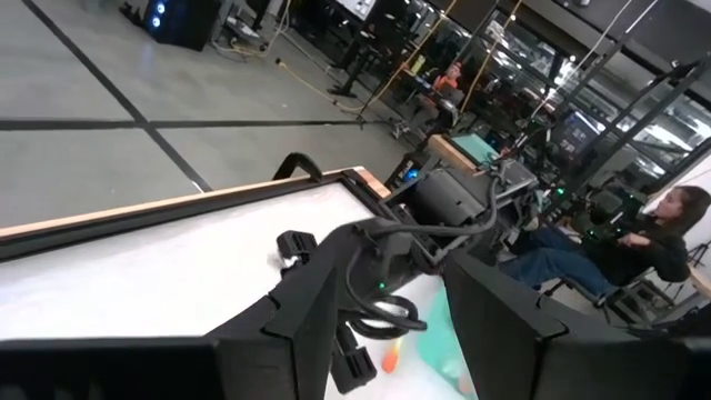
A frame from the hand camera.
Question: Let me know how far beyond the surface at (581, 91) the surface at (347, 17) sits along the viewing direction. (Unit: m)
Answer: 0.71

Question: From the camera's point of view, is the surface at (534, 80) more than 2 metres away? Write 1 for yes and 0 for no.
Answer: 1

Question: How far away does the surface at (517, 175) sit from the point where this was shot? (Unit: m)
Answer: 0.42

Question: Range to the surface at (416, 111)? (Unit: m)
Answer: 4.84

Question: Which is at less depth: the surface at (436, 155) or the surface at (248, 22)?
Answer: surface at (436, 155)

